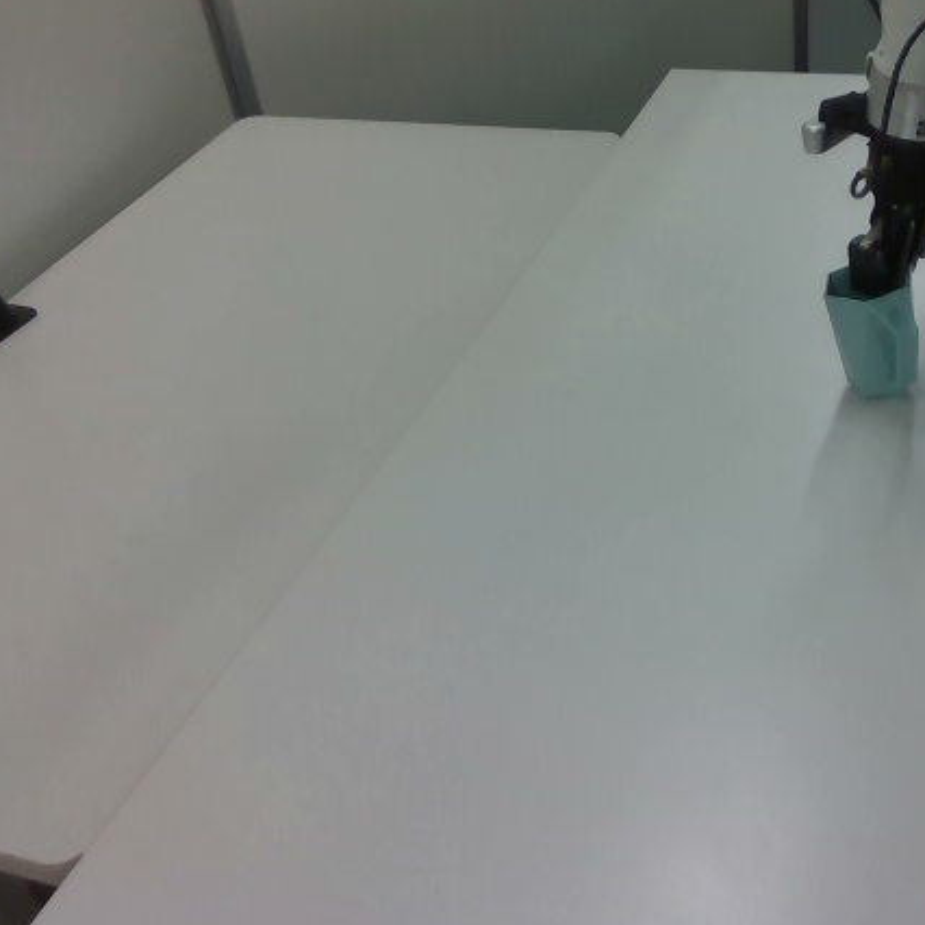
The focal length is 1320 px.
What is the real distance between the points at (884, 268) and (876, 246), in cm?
3.7
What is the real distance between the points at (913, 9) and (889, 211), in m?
0.178
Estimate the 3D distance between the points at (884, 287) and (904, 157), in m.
0.144
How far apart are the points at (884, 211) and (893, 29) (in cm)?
16.1
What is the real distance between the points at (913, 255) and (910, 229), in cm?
4.9
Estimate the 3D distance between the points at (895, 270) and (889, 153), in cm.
12.0
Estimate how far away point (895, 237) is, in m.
1.155
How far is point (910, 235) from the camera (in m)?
1.157
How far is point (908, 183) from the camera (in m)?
1.108
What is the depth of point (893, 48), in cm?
104.9
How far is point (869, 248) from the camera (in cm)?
113.3
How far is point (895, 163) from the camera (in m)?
1.104
